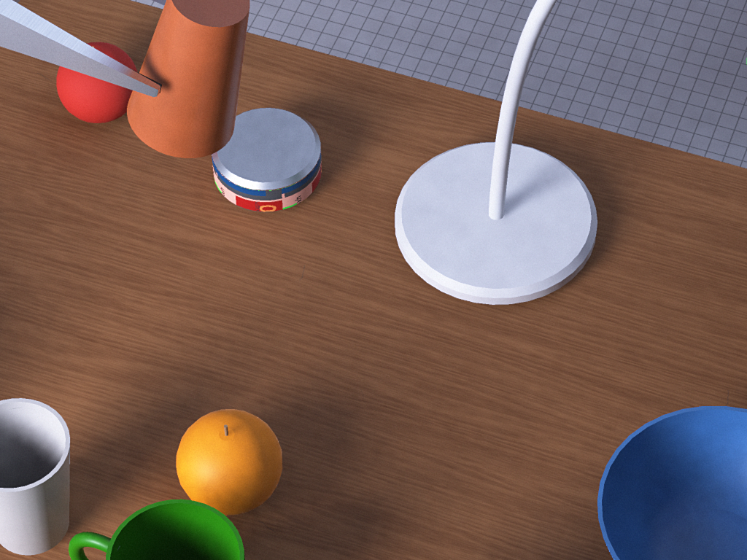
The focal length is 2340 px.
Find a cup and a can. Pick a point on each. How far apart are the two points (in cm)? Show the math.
Cup: at (192, 77), depth ≈ 148.7 cm
Can: at (268, 160), depth ≈ 180.9 cm
Offset in the image plane ≈ 5.0 cm
Depth offset = 180.9 - 148.7 = 32.2 cm
Distance = √(offset in the image plane² + depth offset²) = √(5.0² + 32.2²) = 32.6 cm
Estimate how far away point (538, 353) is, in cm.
173.7
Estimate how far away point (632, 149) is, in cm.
186.0
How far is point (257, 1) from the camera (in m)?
3.027
